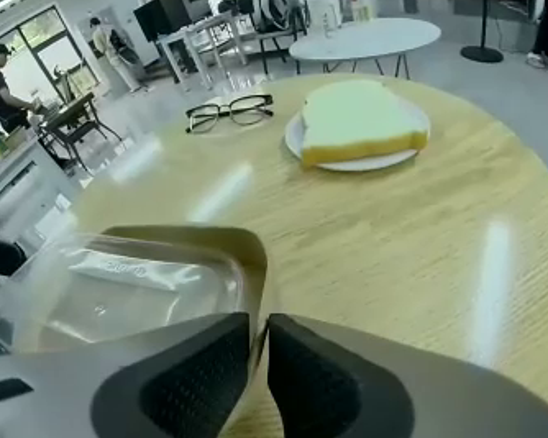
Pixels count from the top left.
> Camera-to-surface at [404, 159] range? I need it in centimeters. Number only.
21.4
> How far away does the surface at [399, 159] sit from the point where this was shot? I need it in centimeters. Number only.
20.0
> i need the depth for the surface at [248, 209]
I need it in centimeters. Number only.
22.9
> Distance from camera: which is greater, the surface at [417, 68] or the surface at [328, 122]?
surface at [417, 68]
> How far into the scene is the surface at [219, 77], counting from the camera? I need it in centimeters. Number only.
288.0
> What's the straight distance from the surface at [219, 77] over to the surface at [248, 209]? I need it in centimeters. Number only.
328.8
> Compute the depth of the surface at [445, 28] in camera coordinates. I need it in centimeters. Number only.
187.9
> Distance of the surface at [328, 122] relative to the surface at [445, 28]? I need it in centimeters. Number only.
303.0
